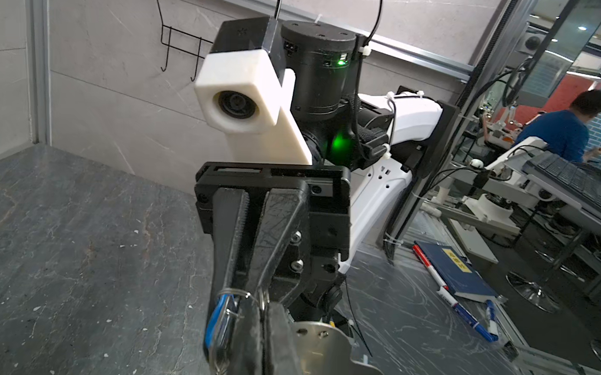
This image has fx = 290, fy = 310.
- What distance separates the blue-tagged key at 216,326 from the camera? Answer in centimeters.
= 12.9
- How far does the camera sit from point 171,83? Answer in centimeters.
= 69.4
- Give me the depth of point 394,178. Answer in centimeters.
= 48.4
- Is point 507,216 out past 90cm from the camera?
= Yes
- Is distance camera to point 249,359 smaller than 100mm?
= Yes
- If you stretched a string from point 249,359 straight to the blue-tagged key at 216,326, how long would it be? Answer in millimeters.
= 63
